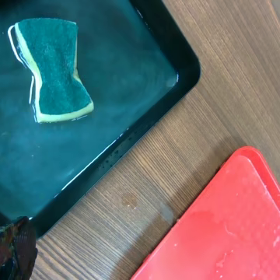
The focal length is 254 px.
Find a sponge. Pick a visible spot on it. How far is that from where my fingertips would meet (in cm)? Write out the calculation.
Where the fingertips would meet: pixel (158, 230), depth ≈ 9.5 cm
Sponge: pixel (55, 71), depth ≈ 22.9 cm
Forward = object depth - fingertip depth = 22.9 - 9.5 = 13.4 cm
Right of the fingertips ≈ -9.5 cm
Down from the fingertips ≈ -9.7 cm
Total distance = sqrt(forward^2 + right^2 + down^2) = sqrt(13.4^2 + (-9.5)^2 + (-9.7)^2) = 19.1 cm
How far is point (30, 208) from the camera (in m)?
0.240
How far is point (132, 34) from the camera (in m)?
0.298
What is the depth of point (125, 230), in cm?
29.4
